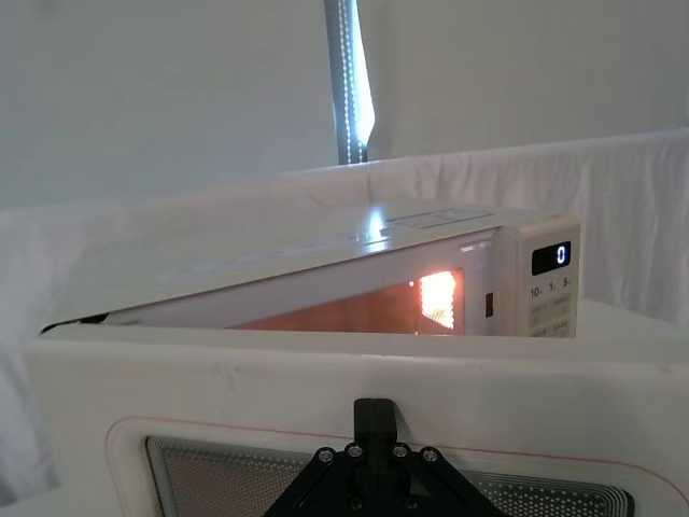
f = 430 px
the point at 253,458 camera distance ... 18.8 centimetres.
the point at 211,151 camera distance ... 79.6 centimetres.
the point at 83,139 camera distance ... 70.4 centimetres.
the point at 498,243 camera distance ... 38.0 centimetres.
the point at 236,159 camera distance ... 81.8 centimetres.
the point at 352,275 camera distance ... 31.3 centimetres.
